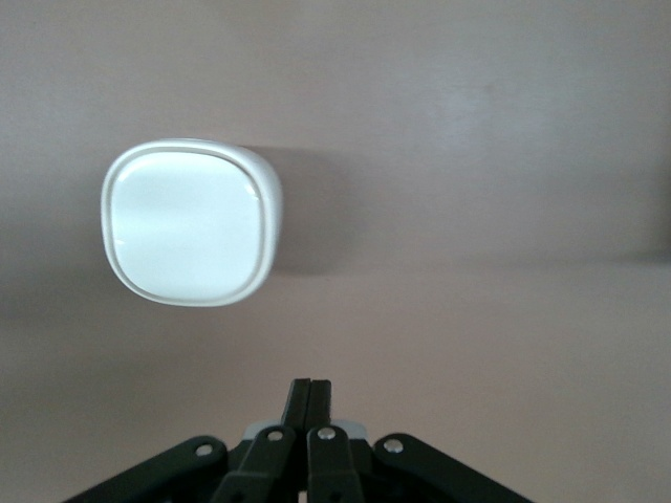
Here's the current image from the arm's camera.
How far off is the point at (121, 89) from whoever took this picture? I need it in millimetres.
Somewhere near 402 millimetres.
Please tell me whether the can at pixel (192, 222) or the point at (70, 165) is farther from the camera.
The point at (70, 165) is deeper.
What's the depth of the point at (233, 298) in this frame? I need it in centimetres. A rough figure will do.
About 33 centimetres from the camera.
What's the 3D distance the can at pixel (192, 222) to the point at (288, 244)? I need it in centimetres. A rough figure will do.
It's about 15 centimetres.
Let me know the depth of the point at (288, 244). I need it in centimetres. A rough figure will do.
I'd say 46 centimetres.
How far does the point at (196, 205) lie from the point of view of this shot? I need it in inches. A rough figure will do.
About 12 inches.
